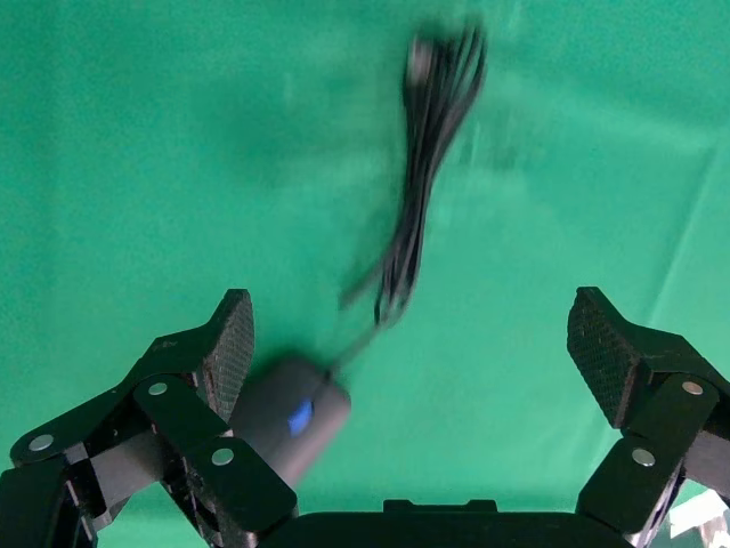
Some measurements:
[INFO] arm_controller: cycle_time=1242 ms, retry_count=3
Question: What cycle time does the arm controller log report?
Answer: The log reports a cycle time of 1242 ms.

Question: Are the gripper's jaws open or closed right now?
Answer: The gripper is open, with its jaws spread wide apart.

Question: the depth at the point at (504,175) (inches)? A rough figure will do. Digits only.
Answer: 11

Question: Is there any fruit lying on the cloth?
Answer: No, there isn't.

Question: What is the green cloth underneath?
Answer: The green cloth is under a dark computer mouse and its bundled cable.

